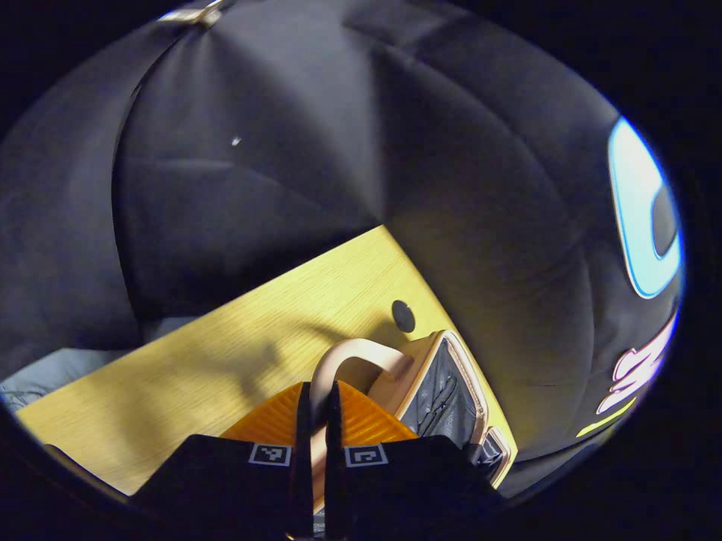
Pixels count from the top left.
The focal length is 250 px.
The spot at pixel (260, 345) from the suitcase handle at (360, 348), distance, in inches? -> 3.7 in
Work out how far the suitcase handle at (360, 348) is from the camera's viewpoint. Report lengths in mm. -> 169 mm
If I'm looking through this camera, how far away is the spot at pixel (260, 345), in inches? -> 7.6 in
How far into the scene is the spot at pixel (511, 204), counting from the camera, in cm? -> 22.1 cm
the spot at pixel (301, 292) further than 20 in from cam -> No
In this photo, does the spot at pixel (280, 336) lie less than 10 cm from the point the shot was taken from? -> No
